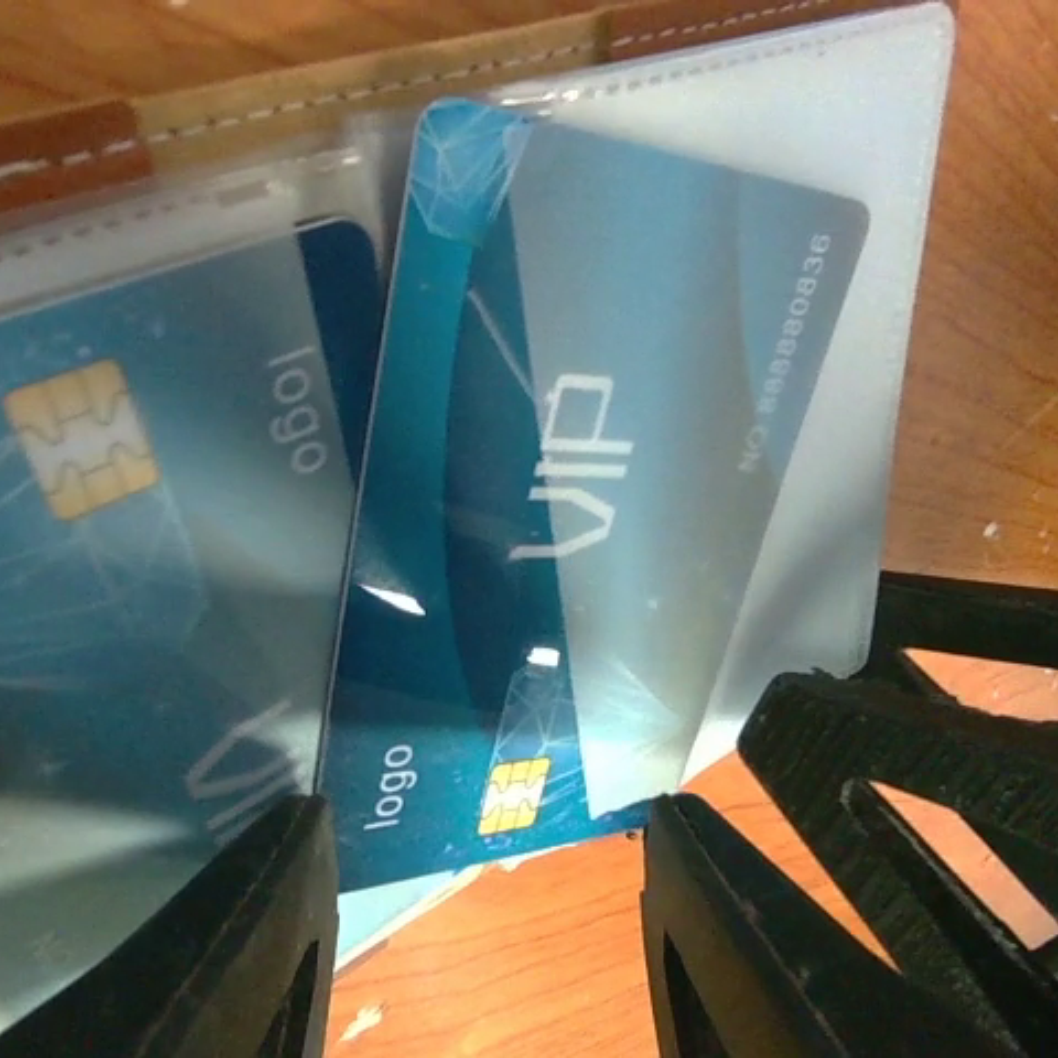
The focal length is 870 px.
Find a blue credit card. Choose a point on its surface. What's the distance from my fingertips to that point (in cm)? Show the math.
Where the fingertips would meet: pixel (485, 847), depth ≈ 9.5 cm
Blue credit card: pixel (616, 309), depth ≈ 8.5 cm
Ahead = object depth − fingertip depth = 8.5 − 9.5 = -1.0 cm
Right of the fingertips ≈ 1.3 cm
Down from the fingertips ≈ -5.7 cm
Total distance = √(ahead² + right² + down²) = √((-1.0)² + 1.3² + (-5.7)²) = 5.9 cm
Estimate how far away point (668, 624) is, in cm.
10.8
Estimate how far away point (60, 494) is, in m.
0.07
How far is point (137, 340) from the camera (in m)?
0.06
